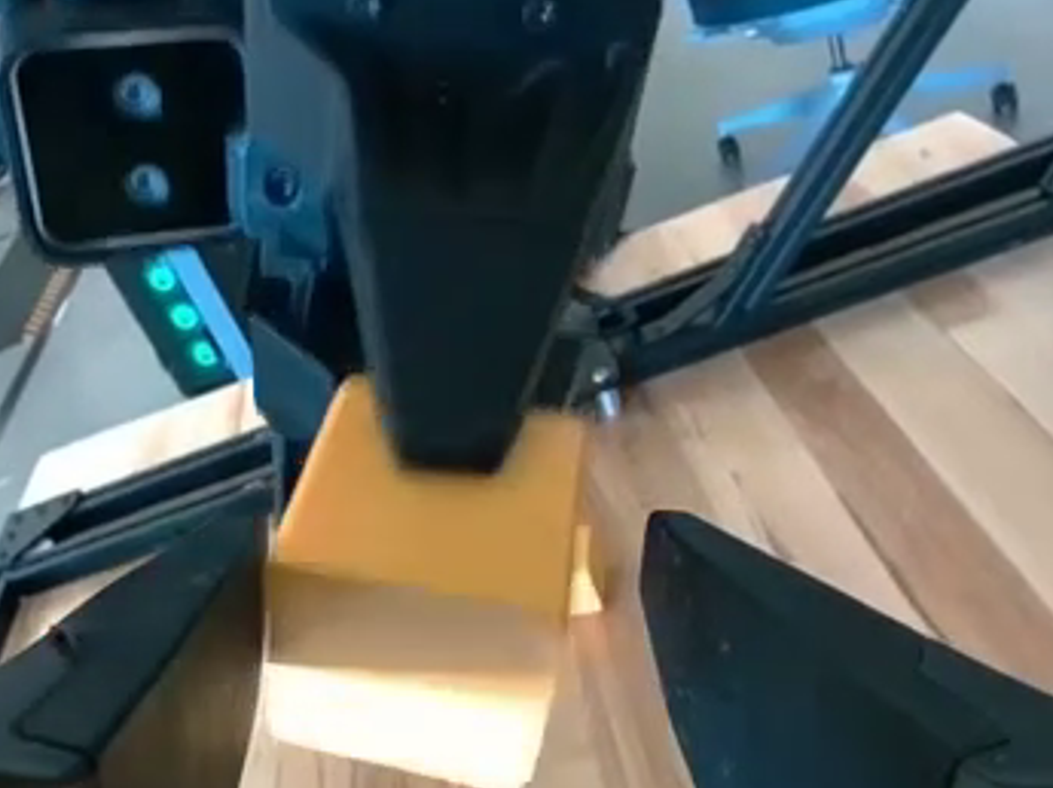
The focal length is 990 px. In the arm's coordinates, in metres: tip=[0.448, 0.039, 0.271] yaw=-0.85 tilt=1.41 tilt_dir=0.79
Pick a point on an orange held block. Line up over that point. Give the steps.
Orange held block: at (422, 591)
Where the gripper would land: (473, 560)
Error right in the image ≈ -0.005 m
Error up in the image ≈ -0.006 m
Image right, in the arm's axes = (cos(yaw), sin(yaw)) = (cos(-0.85), sin(-0.85)) = (0.660, -0.751)
Image up, in the arm's axes = (-sin(yaw), cos(yaw)) = (0.751, 0.660)
Move = error right · image right + error up · image up = -0.005 · (0.660, -0.751) + (-0.006) · (0.751, 0.660) = (-0.008, 0.000) m
Goal = tip + move = (0.448, 0.039) + (-0.008, 0.000) = (0.440, 0.039) m
Distance to move = √((-0.008)² + 0.000²) = 0.008 m
Lined up to begin with (within 0.02 m)? 0.008 < 0.02, so yes
